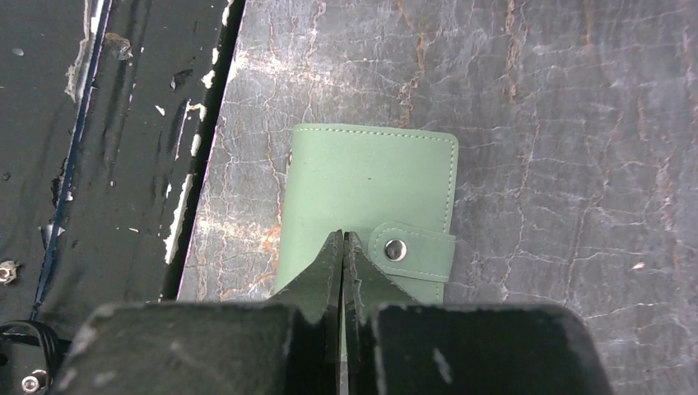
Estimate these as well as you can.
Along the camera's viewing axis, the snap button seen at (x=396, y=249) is 15.5 centimetres out.
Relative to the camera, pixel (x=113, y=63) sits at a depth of 17.9 centimetres.
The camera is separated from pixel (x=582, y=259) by 17.8 centimetres.
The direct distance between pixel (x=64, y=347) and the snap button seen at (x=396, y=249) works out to 17.3 centimetres.
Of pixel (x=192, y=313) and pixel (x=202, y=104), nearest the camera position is pixel (x=192, y=313).
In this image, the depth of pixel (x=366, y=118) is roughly 17.9 centimetres.
